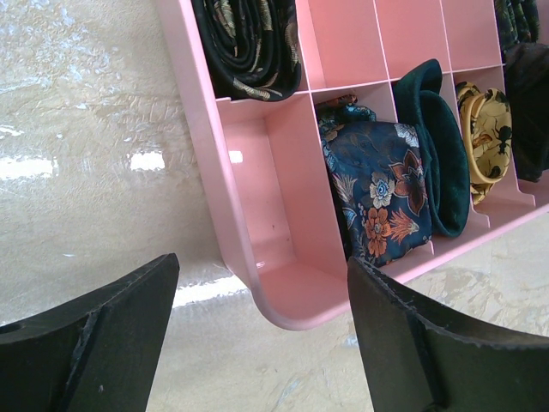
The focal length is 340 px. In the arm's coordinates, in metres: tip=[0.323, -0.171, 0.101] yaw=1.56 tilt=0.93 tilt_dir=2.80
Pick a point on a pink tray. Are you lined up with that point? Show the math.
Pink tray: pixel (258, 150)
Where the gripper would land if it went straight down: (236, 254)
Gap right in the picture: about 0.030 m
Gap up in the picture: about 0.067 m
Picture right, in the arm's axes = (cos(yaw), sin(yaw)) = (cos(1.56), sin(1.56)) = (0.011, 1.000)
Picture up, in the arm's axes = (-sin(yaw), cos(yaw)) = (-1.000, 0.011)
Move = gap right * picture right + gap up * picture up = 0.030 * (0.011, 1.000) + 0.067 * (-1.000, 0.011) = (-0.067, 0.031) m
Goal = tip + move = (0.323, -0.171) + (-0.067, 0.031) = (0.256, -0.140) m
Length of the move = sqrt((-0.067)^2 + 0.031^2) = 0.074 m
Lined up (within 0.02 m)? 0.074 >= 0.02, so no
